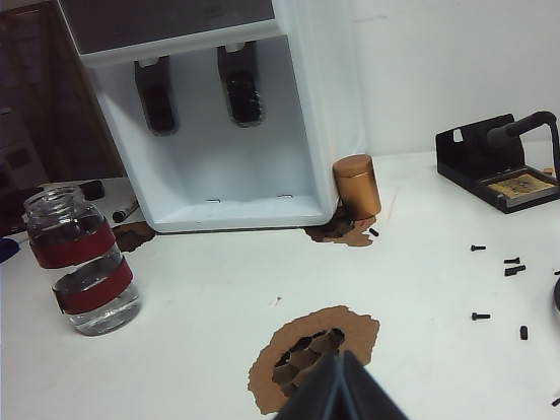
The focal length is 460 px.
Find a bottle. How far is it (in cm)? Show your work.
Position in the image: (73, 243)
Edges: (47, 190), (114, 329)
Apparent span = √((114 - 47)² + (329 - 190)²) = 154 px
True span ≈ 13.6 cm
Depth = focal length × true span / apparent span = 460 × 13.6 / 154 = 40.6 cm
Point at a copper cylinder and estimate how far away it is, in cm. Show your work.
Position in the image: (355, 169)
Edges: (350, 157), (363, 218)
Apparent span = √((363 - 350)² + (218 - 157)²) = 62 px
True span ≈ 7.5 cm
Depth = focal length × true span / apparent span = 460 × 7.5 / 62 = 55.6 cm
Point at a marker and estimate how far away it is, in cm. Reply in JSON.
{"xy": [123, 213], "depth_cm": 68.4}
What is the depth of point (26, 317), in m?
0.479
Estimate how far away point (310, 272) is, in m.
0.468
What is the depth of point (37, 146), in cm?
213.2
